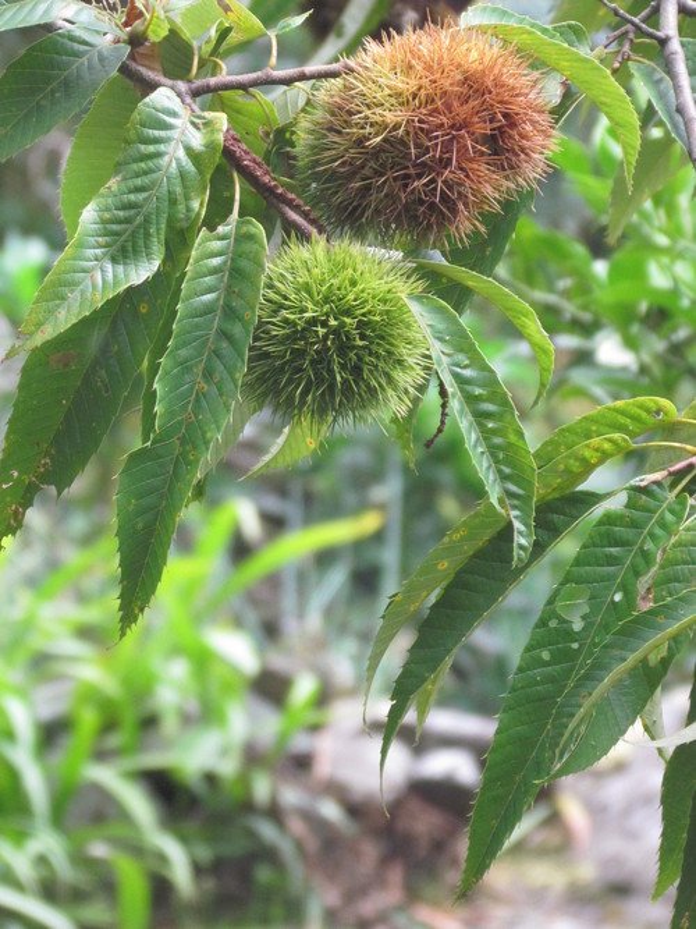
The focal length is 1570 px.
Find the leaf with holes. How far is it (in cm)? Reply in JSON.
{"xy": [190, 401], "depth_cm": 47.1}
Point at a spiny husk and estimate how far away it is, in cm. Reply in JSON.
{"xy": [425, 137], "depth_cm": 51.0}
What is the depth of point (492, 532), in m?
0.50
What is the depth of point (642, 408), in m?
0.51
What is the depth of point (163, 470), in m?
0.47
